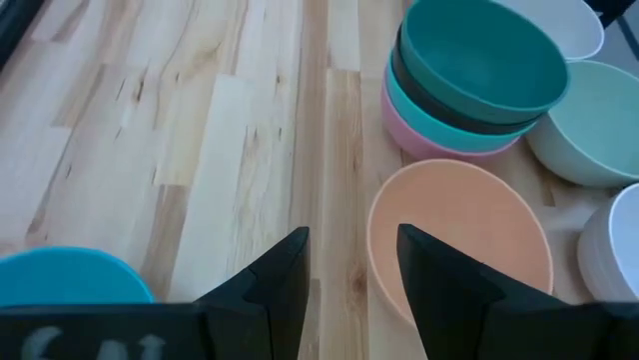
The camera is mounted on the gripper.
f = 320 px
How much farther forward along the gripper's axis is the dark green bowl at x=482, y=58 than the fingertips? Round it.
~28 cm
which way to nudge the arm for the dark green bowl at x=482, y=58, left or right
right
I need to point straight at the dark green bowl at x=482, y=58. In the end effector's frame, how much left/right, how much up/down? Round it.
16 cm to the right, 6 cm up
